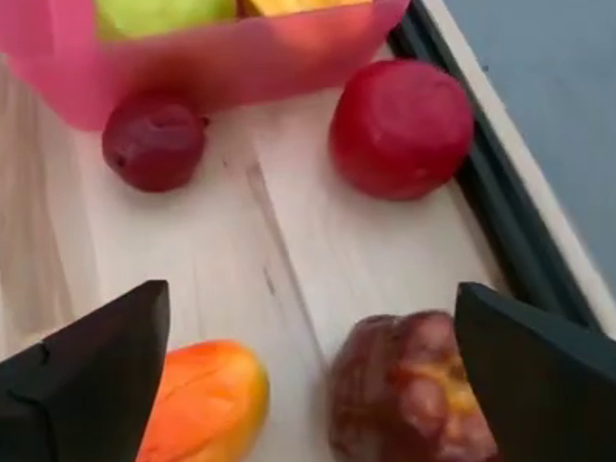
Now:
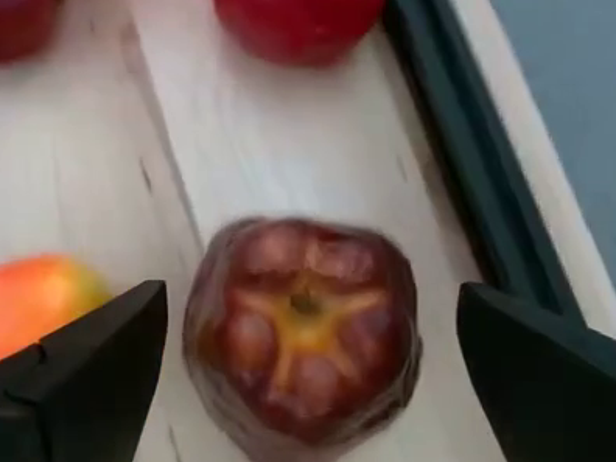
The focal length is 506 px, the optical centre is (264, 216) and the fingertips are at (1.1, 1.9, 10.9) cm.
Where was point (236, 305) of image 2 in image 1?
[409, 374]
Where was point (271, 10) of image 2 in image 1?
[385, 157]
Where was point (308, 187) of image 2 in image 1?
[404, 297]
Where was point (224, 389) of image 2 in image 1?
[389, 450]
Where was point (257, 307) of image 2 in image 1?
[428, 375]
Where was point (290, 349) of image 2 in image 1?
[455, 408]
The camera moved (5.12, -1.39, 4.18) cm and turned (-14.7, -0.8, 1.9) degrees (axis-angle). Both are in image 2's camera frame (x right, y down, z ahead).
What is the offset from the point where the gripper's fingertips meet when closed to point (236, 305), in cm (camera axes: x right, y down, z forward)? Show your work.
In image 1: (409, 374)
Lens distortion: small
Without the rotation = (409, 374) rotated by (14.7, 0.8, -1.9) degrees = (413, 235)
Shift in x = 413 − 236 = 177 px
Pixels from centre = 413 − 264 = 149 px
Depth = (focal length × move right − pixels from centre × move ahead) / shift = (506 × 5.12 − 149 × 4.18) / 177 = (2590.72 − 622.82) / 177 = 1967.9 / 177 = 11.1 cm
Right of the camera = (x − centre x) × depth / focal length = (236 − 264) × 11.1 / 506 = -0.6 cm
Down from the camera = (y − centre y) × depth / focal length = (305 − 216) × 11.1 / 506 = 2.0 cm
Offset = (right, down, depth) − fingertips = (-0.6, 2.0, 11.1) − (1.1, 1.9, 10.9) = (-1.7, 0.1, 0.2) cm
Between the fingers? yes
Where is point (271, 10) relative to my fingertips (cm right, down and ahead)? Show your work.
In image 1: (385, 157)
Lens distortion: small
Without the rotation = (385, 157) rotated by (14.7, 0.8, -1.9) degrees = (397, 13)
Shift in x = 397 − 271 = 126 px
Pixels from centre = 397 − 264 = 133 px
Depth = (focal length × move right − pixels from centre × move ahead) / shift = (506 × 5.12 − 133 × 4.18) / 126 = (2590.72 − 555.94) / 126 = 2034.78 / 126 = 16.1 cm
Right of the camera = (x − centre x) × depth / focal length = (271 − 264) × 16.1 / 506 = 0.2 cm
Down from the camera = (y − centre y) × depth / focal length = (10 − 216) × 16.1 / 506 = -6.6 cm
Offset = (right, down, depth) − fingertips = (0.2, -6.6, 16.1) − (1.1, 1.9, 10.9) = (-0.9, -8.5, 5.2) cm
Between the fingers? no
